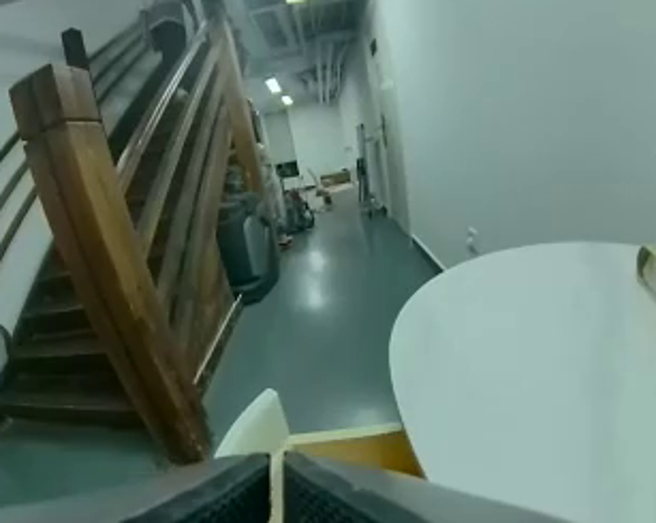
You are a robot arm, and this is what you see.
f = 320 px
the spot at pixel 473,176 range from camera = 1404 millimeters
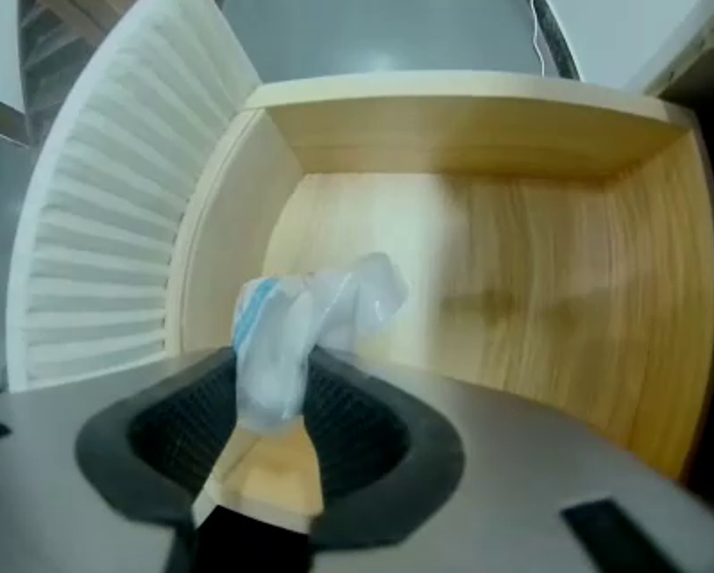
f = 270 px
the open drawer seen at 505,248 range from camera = 210 millimeters
